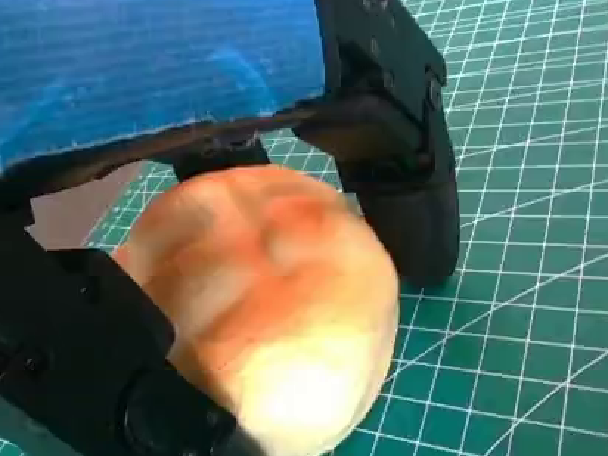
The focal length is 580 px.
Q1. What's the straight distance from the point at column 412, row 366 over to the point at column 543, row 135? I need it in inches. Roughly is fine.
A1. ~3 in

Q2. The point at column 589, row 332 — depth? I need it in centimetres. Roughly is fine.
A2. I'd say 13 cm.

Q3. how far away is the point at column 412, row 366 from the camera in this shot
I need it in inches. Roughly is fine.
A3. The depth is 6 in.

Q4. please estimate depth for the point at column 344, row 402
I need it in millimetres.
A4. It's about 112 mm away.

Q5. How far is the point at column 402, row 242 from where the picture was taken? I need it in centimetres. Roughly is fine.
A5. Close to 14 cm.

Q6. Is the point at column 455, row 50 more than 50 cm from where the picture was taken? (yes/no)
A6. no

